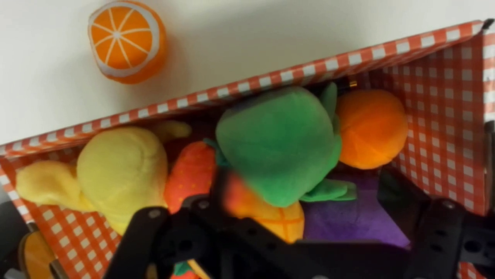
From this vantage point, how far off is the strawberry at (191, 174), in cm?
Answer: 15.9 cm
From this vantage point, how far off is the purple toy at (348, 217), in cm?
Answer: 18.5 cm
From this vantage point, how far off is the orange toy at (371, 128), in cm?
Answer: 18.1 cm
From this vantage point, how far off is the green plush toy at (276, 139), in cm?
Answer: 14.2 cm
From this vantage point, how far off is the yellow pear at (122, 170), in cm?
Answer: 14.6 cm
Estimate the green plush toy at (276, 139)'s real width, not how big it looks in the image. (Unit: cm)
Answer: 5.7 cm
